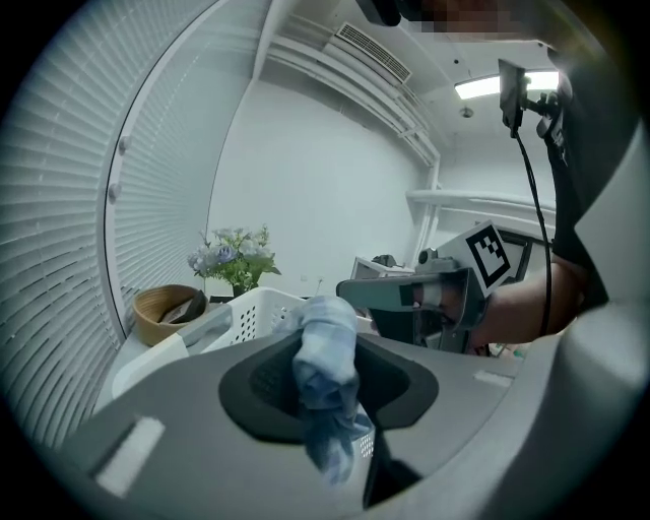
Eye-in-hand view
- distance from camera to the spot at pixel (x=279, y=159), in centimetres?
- 146.5 cm.
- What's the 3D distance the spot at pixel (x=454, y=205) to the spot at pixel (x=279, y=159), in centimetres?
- 274.0 cm.
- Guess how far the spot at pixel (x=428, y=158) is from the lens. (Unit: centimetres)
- 215.4 cm.
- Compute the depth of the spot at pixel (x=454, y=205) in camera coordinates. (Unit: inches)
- 81.3 in.
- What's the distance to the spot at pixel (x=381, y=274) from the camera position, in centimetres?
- 191.8 cm.
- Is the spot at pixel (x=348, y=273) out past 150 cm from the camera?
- Yes.
